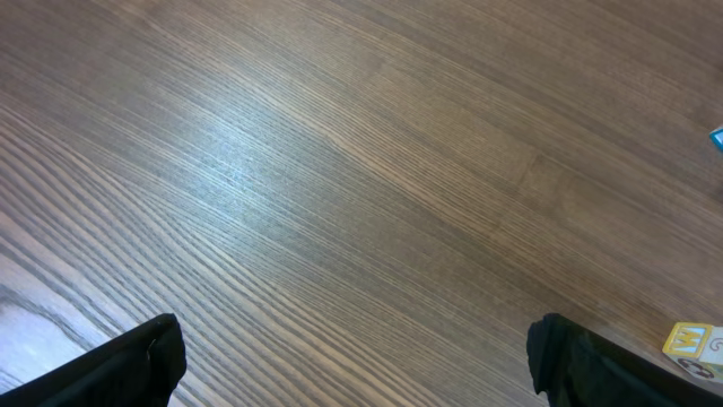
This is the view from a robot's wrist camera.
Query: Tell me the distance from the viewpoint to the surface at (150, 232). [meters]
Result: 0.290 m from the camera.
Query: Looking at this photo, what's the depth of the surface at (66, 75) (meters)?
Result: It's roughly 0.319 m from the lens.
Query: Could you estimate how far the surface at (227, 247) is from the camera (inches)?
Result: Somewhere near 11.5 in.
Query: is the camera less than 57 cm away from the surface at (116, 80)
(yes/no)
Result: yes
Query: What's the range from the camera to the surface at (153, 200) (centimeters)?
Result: The camera is 29.6 cm from the surface at (153, 200).
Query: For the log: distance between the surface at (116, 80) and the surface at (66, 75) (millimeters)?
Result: Best guess: 44 mm.
